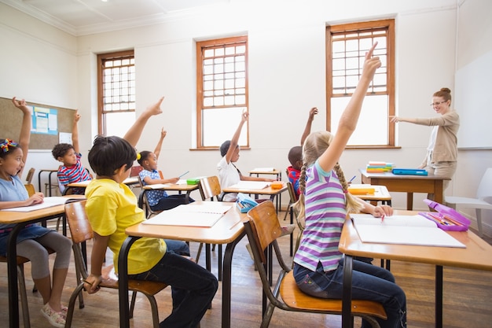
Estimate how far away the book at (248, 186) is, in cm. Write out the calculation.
Endpoints: (231, 185), (268, 186)
Physical size ~ 35.8 cm
Apparent size = sqrt((268 - 231)**2 + (186 - 185)**2) = 37 px
Focal length ~ 290 px
Distance = focal length * physical size / apparent size = 290 * 35.8 / 37 = 280.6 cm
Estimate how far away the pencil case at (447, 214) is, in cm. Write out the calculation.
Endpoints: (420, 213), (466, 230)
Physical size ~ 19.2 cm
Apparent size = sqrt((466 - 420)**2 + (230 - 213)**2) = 49 px
Distance = focal length * physical size / apparent size = 290 * 19.2 / 49 = 113.6 cm
